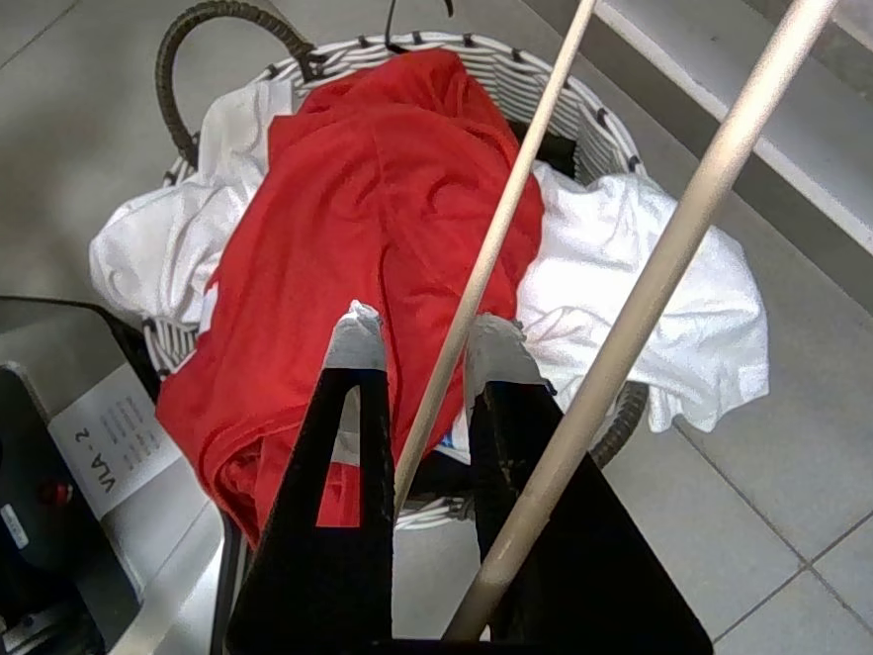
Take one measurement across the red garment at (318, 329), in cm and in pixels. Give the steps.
Actual size ≈ 37.2 cm
Edges: (238, 523), (434, 49)
Size in the image = √((434 - 238)² + (523 - 49)²) = 513 px
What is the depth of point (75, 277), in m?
0.92
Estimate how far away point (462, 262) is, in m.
0.41
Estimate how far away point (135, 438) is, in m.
0.58
